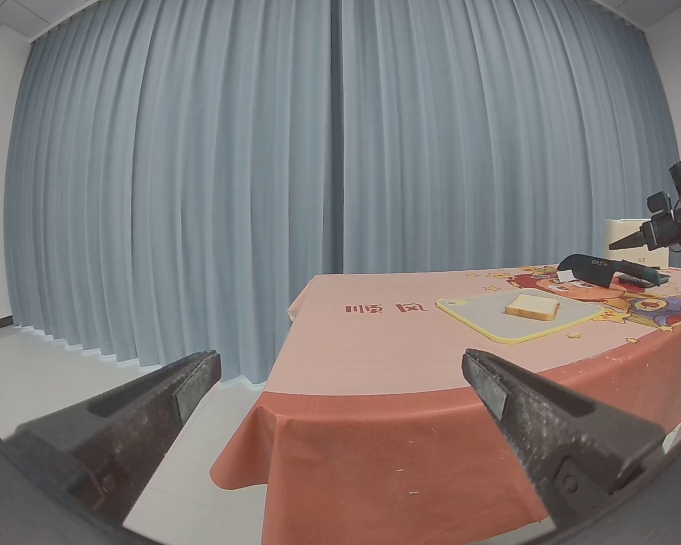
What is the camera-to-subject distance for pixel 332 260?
1.267 m

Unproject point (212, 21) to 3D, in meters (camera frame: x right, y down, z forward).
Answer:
(-0.788, -1.497, 1.023)

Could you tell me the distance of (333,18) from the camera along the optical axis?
3.404ft

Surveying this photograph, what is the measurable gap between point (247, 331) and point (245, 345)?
90 mm

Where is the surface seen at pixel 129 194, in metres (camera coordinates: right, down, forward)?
(-1.238, -0.411, 1.203)

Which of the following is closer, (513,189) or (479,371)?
(479,371)

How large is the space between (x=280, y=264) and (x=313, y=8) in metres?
1.482

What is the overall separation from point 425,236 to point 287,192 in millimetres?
707

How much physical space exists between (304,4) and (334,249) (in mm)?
1451

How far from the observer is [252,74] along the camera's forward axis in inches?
42.42

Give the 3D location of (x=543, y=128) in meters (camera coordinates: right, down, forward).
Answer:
(1.211, -0.790, 1.142)

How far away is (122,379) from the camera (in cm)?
123.8

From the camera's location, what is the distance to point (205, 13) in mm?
994

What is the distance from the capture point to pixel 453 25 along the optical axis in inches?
40.79

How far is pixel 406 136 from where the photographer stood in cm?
117.3

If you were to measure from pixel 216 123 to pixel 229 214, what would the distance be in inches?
19.43

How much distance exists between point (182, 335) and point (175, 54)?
1.715 m

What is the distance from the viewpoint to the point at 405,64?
1096mm

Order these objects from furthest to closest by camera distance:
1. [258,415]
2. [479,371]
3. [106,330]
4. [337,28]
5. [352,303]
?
1. [106,330]
2. [337,28]
3. [352,303]
4. [258,415]
5. [479,371]

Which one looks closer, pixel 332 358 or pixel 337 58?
pixel 332 358

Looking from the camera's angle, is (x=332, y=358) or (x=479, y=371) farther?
(x=332, y=358)

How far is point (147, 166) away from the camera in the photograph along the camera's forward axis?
1184 millimetres

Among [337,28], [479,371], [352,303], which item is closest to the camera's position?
[479,371]
